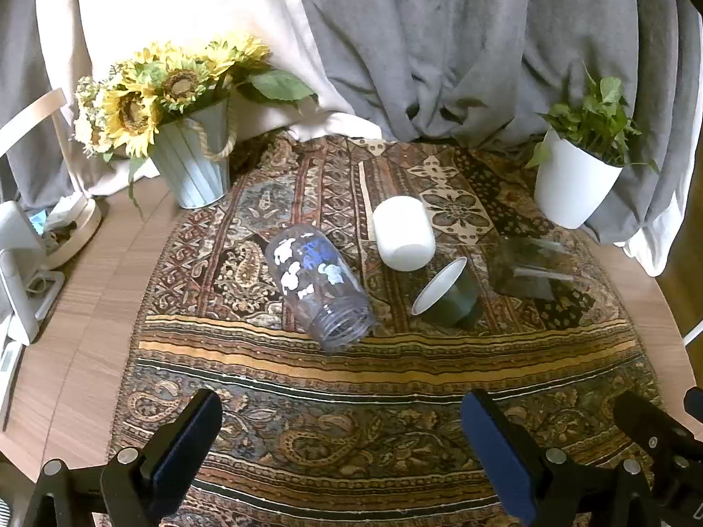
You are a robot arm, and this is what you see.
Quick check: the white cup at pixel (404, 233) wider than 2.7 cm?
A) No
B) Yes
B) Yes
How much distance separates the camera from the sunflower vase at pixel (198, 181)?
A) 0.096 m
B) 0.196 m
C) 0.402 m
C) 0.402 m
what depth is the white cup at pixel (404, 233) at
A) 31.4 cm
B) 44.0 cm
A) 31.4 cm
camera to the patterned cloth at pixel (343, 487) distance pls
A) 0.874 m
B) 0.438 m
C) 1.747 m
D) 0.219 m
D) 0.219 m
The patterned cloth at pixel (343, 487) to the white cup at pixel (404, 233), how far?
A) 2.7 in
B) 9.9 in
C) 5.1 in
B) 9.9 in
